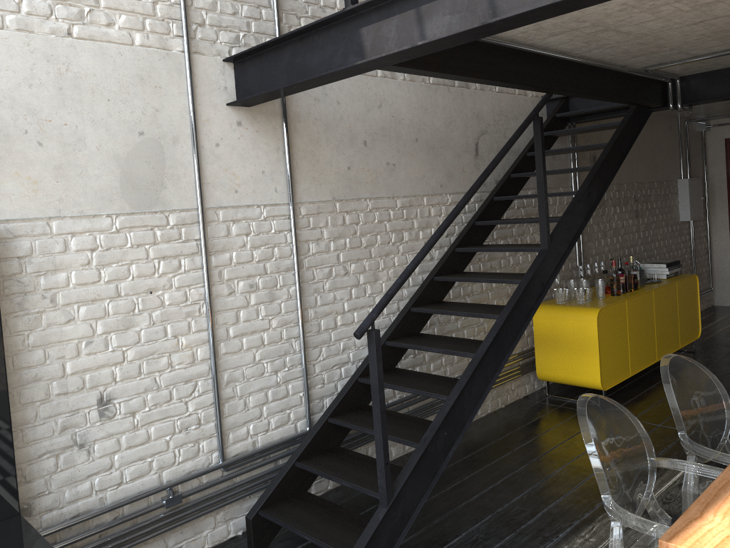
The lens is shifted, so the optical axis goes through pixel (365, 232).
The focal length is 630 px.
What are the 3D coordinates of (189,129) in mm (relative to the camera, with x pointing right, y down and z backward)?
(-880, -520, -3171)

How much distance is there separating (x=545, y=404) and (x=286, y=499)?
2.57 m

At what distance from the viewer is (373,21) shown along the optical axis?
2.60 m

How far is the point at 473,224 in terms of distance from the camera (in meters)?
4.44

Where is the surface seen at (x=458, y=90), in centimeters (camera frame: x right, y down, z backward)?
(70, -106, -471)

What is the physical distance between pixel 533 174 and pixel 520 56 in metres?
1.39

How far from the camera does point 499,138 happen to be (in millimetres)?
5066

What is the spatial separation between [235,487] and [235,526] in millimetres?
216

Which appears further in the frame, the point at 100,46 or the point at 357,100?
the point at 357,100

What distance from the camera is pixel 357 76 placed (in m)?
3.99

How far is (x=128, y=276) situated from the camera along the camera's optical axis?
2.94m

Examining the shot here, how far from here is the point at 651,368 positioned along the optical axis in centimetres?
579

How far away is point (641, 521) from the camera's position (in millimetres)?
1886

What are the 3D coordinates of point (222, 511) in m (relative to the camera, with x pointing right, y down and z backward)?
(-0.73, 1.44, -3.26)

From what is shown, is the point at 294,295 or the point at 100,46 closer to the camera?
the point at 100,46

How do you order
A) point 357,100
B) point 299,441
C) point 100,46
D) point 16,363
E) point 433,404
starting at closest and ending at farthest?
point 16,363 → point 100,46 → point 299,441 → point 357,100 → point 433,404

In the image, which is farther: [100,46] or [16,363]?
[100,46]

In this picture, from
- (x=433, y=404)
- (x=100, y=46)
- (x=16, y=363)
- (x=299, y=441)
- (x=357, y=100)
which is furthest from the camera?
(x=433, y=404)

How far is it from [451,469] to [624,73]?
2878mm

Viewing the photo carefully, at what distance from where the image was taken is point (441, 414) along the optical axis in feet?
10.1

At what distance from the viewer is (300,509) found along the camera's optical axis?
10.3ft

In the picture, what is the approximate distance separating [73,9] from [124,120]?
1.70 feet

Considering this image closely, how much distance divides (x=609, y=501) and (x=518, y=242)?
11.1 ft
